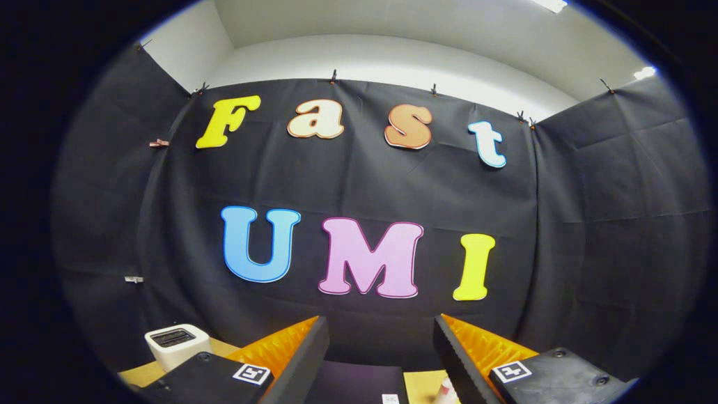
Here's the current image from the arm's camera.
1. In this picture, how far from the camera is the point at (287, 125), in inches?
36.5 in, roughly.
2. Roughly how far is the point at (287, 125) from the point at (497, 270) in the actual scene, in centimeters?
It comes to 114.8 cm.
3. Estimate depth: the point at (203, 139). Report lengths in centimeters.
91.7 cm or so.
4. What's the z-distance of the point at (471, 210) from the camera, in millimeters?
844 mm, roughly.
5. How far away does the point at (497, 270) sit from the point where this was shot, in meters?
I'd say 0.782 m.
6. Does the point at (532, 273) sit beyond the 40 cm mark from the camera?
yep
